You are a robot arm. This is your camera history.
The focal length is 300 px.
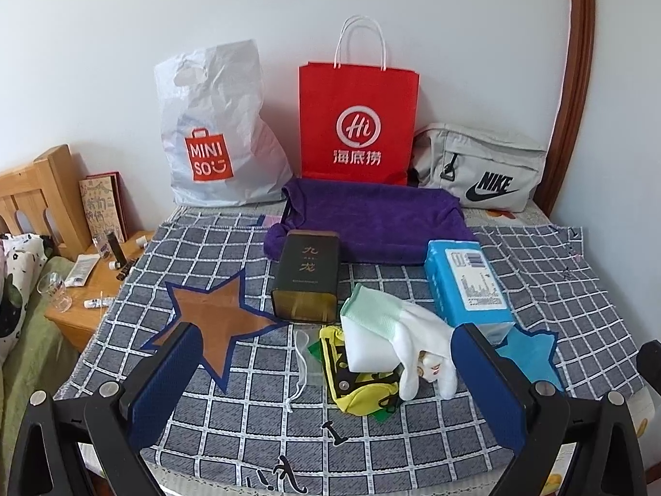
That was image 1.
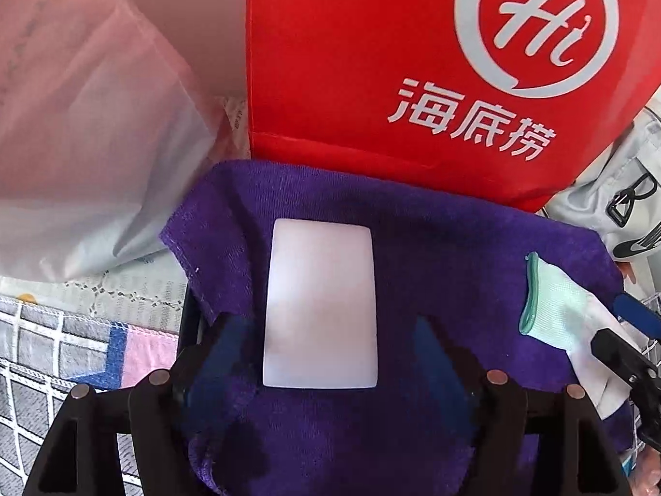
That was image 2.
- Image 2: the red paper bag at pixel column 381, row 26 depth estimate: 9 cm.
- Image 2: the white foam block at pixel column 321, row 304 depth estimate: 13 cm.
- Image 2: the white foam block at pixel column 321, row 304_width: 5 cm.
